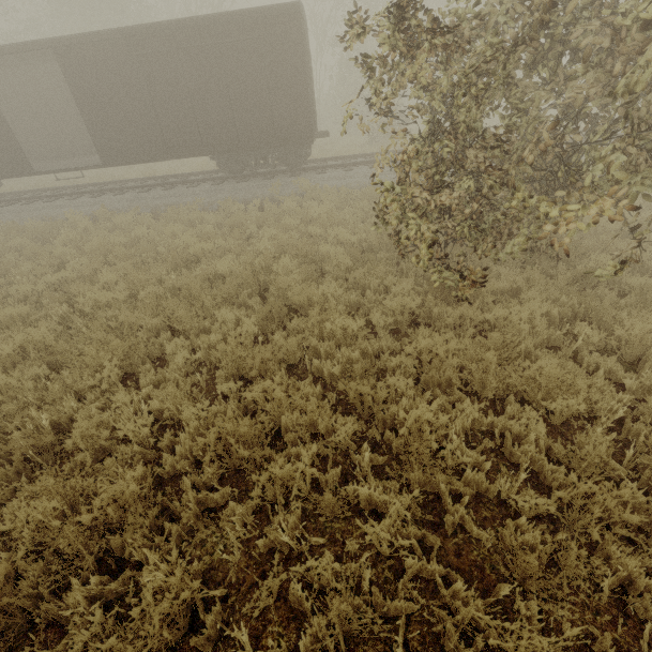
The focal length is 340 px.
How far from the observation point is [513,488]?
3396mm

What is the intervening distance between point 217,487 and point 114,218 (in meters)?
11.0

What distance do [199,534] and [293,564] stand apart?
39.3 inches

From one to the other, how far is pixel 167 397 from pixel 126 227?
9.03m

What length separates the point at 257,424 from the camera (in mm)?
4359

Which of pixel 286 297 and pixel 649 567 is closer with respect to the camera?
pixel 649 567

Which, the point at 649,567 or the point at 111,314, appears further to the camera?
the point at 111,314

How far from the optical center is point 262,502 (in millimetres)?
3529

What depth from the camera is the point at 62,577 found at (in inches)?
128

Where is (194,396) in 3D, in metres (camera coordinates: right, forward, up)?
(-1.97, 5.09, -1.06)

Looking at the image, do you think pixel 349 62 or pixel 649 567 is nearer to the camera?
pixel 649 567

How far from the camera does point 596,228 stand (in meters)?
7.43

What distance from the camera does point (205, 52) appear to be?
1082 cm

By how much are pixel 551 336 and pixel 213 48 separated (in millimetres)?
12528

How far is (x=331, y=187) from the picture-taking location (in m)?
12.3

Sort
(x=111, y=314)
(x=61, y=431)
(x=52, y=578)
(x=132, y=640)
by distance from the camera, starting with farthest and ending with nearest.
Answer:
(x=111, y=314), (x=61, y=431), (x=52, y=578), (x=132, y=640)

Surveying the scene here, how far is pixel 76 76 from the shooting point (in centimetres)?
1120

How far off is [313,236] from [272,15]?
7.04m

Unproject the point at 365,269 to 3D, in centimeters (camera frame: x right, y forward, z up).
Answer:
(78, 679, 112)

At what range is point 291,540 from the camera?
3267 mm

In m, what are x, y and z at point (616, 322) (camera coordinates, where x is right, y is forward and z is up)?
(4.42, 5.26, 0.05)

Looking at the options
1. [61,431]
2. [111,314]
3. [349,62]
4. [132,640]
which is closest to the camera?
[132,640]

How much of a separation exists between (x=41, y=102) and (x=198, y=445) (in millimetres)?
18459
